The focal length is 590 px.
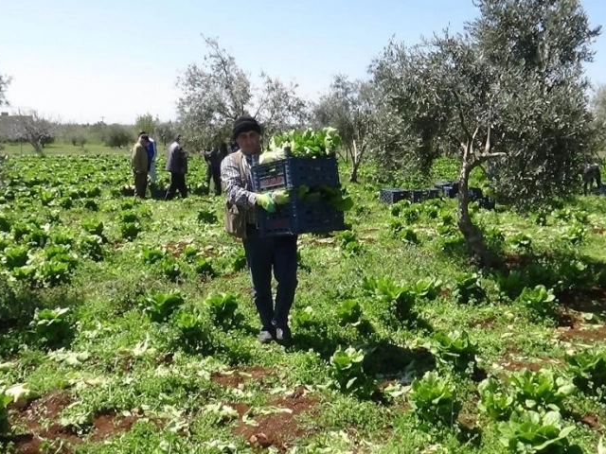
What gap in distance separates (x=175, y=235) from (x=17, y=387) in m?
7.57

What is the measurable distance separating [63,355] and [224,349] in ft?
5.34

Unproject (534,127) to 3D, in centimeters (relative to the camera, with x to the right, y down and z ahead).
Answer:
(318, -137, 796)

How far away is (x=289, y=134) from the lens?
5.87 metres

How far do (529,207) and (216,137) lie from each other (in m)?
15.1

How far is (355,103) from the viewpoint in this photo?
27.8 m

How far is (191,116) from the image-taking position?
2184cm

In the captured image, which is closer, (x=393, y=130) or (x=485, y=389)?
(x=485, y=389)

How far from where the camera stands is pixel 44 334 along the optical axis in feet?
20.7

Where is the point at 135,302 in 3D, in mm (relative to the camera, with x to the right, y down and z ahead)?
(-2159, 973, 7621)

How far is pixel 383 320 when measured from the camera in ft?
22.3

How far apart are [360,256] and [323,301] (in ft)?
7.91

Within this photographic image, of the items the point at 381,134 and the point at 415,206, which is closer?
the point at 381,134

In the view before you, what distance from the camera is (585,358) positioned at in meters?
4.88

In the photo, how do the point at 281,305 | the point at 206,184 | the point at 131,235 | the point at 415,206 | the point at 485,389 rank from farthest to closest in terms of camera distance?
the point at 206,184 > the point at 415,206 > the point at 131,235 > the point at 281,305 > the point at 485,389

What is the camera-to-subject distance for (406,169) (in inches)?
398

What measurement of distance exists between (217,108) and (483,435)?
61.5ft

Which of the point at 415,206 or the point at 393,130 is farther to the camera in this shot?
the point at 415,206

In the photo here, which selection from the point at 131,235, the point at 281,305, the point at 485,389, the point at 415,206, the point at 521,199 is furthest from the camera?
the point at 415,206

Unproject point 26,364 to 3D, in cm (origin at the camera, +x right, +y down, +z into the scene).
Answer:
(-274, 137, 589)

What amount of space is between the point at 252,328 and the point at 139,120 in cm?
4452

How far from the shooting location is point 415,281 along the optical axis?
8.60m

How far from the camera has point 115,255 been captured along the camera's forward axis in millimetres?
10569
